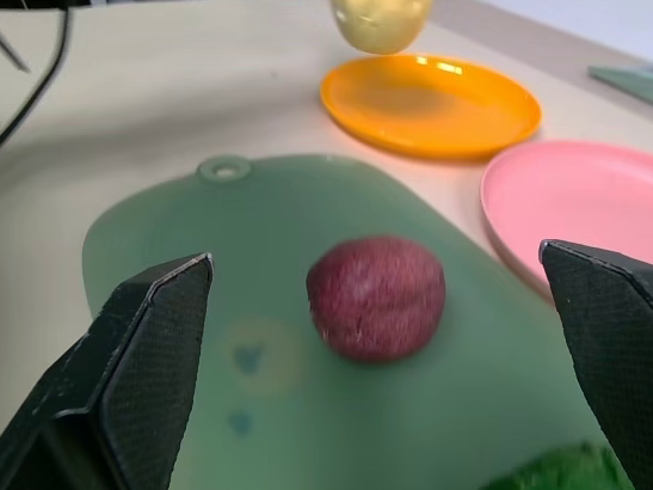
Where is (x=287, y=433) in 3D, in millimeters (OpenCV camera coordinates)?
(-16, 77, 194)

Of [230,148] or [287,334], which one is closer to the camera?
[287,334]

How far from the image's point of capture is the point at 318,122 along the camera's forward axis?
411 mm

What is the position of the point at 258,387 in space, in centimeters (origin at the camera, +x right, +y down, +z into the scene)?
(-3.0, 6.3, 21.0)

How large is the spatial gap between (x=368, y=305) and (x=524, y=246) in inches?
5.78

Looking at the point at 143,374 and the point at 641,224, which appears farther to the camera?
the point at 641,224

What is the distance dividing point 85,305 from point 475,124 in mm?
340

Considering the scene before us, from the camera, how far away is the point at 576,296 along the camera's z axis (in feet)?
0.286

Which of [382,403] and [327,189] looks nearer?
[382,403]

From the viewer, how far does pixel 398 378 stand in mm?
218

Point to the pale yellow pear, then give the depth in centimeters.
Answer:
[382, 0], 31.3 centimeters

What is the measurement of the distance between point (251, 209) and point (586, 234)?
21.9 centimetres

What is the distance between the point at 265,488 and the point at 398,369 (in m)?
0.078

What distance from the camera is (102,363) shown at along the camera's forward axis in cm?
6.0

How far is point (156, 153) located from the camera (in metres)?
0.356

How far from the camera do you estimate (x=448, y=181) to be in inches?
13.83

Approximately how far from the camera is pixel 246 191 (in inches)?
12.63

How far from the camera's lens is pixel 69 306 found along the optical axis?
0.240 m
